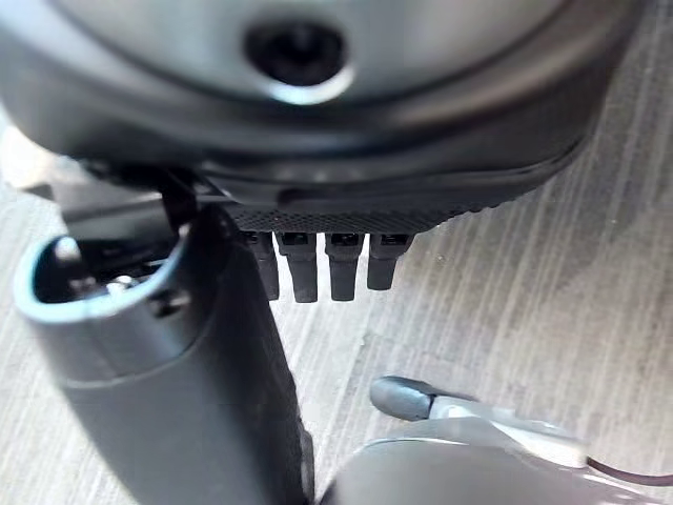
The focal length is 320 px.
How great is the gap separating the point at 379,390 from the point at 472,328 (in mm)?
210

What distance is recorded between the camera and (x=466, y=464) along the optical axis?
6.63 inches

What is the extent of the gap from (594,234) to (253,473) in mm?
695

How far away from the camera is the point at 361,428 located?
622mm

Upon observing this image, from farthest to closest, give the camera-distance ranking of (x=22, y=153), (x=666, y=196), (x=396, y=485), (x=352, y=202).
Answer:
(x=666, y=196) > (x=396, y=485) > (x=352, y=202) > (x=22, y=153)

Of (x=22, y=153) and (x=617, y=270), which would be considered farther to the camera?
(x=617, y=270)

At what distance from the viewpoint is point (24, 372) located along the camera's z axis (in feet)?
2.244

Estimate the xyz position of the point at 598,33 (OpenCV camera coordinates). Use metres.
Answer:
(0.045, -0.039, 0.053)

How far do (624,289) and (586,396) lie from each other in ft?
0.633

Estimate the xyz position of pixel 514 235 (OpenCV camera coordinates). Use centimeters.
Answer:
(33.3, -5.3, 59.2)

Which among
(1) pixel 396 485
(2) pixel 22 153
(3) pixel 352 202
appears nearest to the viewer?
(2) pixel 22 153

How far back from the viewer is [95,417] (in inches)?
1.88

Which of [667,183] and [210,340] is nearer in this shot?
[210,340]

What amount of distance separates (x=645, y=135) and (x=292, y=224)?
0.766m

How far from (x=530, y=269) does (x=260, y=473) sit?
636 millimetres

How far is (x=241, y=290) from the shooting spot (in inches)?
2.29

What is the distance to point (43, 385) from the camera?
66.4 cm

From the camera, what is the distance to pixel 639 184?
55.3 cm

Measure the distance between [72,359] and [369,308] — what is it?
1.996 feet

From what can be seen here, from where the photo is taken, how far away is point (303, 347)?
66.8 centimetres

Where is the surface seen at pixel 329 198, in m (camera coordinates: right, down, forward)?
(-0.001, -0.013, 0.065)

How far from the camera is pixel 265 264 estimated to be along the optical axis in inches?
4.82
